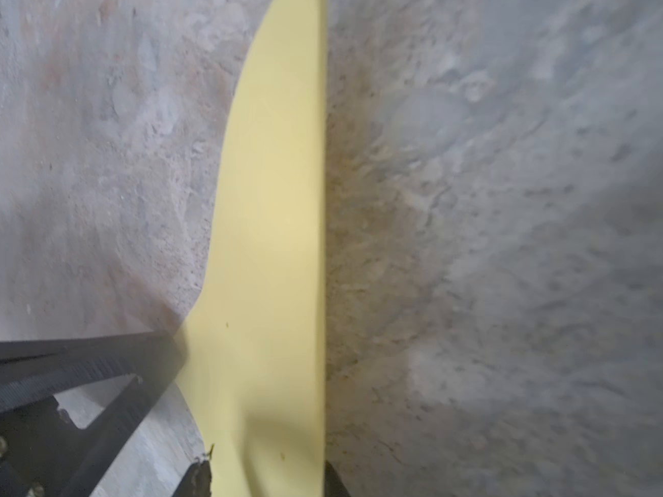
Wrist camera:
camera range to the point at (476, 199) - 80 mm.
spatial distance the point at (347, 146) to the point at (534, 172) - 39 mm.
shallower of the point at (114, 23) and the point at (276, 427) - The point at (276, 427).
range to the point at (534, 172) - 76 mm.
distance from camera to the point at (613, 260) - 72 mm.
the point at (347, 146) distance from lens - 91 mm.
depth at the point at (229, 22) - 104 mm.
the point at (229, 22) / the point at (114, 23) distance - 65 mm.
